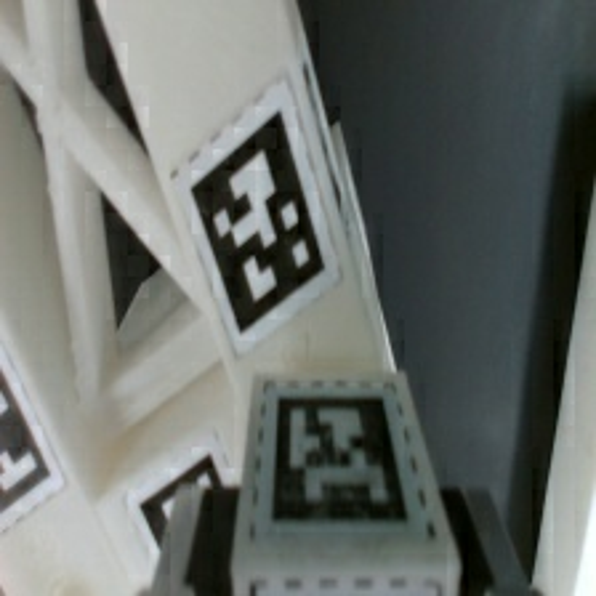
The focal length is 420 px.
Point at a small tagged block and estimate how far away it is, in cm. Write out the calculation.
Pixel: (339, 493)
Opposite edges: (243, 485), (435, 485)
Span in pixels = 435 - 243 = 192 px
Actual span: about 3.1 cm
Depth = focal length * actual span / span in pixels = 420 * 3.1 / 192 = 6.8 cm
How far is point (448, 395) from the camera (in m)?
0.20
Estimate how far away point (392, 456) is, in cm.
7.3
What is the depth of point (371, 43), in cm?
16.8
